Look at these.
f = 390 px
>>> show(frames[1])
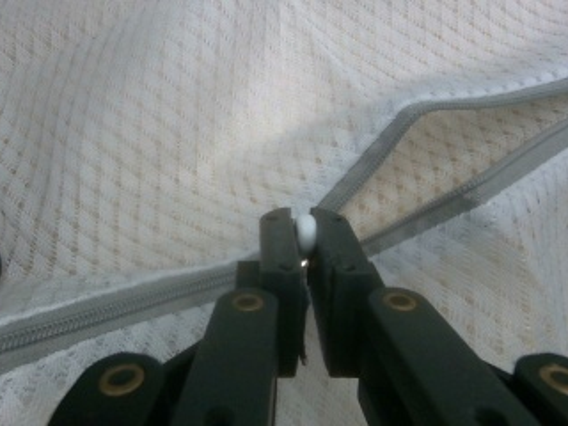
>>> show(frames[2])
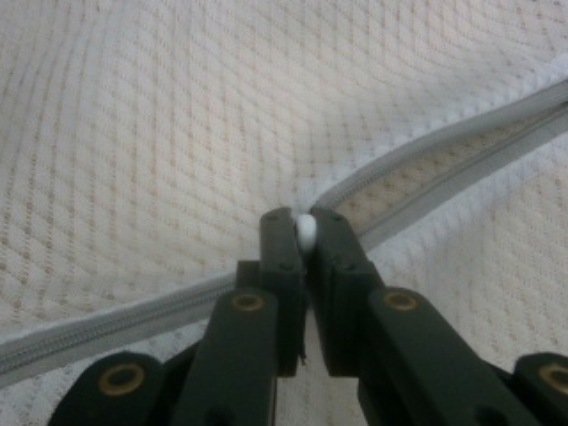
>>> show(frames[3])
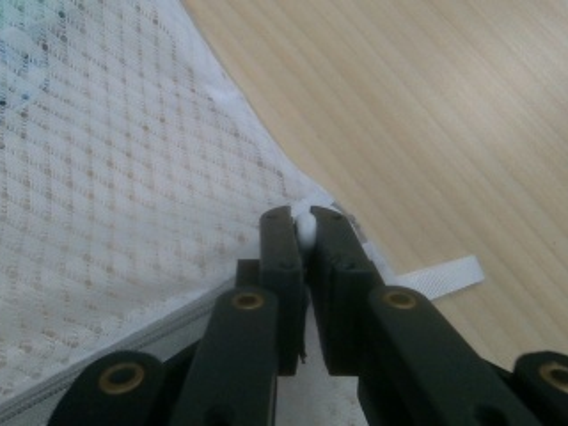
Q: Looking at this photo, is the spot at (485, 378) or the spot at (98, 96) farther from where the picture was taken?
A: The spot at (98, 96)
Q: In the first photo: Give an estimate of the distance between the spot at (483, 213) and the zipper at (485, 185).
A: 10 millimetres
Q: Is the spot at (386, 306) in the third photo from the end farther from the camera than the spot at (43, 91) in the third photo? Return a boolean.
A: False
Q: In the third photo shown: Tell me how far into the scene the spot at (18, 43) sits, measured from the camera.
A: 128 millimetres
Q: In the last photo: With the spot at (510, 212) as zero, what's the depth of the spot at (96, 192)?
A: -30 millimetres
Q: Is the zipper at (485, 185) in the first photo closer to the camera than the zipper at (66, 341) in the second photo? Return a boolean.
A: False
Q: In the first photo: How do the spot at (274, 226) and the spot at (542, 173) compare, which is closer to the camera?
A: The spot at (274, 226)
